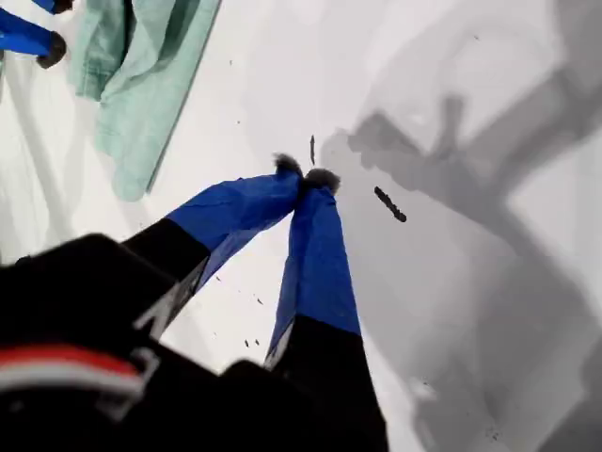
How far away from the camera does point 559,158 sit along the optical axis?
12.4 cm

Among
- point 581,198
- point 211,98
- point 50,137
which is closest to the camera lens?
point 581,198

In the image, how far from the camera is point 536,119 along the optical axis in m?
0.125

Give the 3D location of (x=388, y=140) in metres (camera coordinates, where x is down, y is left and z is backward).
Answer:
(-0.029, -0.031, -0.159)

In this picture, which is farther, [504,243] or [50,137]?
[50,137]

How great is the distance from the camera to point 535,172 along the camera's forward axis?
12.8 centimetres

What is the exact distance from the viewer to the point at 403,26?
0.147 m

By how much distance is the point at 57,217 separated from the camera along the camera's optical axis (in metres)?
0.455

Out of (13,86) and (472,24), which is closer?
(472,24)

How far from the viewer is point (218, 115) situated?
224 mm

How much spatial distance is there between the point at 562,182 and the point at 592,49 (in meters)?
0.033

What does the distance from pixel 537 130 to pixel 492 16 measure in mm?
34

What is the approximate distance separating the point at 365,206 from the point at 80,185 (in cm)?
30.6

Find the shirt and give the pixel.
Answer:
(142, 75)

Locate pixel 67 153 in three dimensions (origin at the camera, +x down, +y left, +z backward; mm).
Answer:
(-63, 199, -401)

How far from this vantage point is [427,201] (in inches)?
6.02

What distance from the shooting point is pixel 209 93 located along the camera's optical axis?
226 millimetres

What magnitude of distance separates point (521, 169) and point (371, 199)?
0.053 m
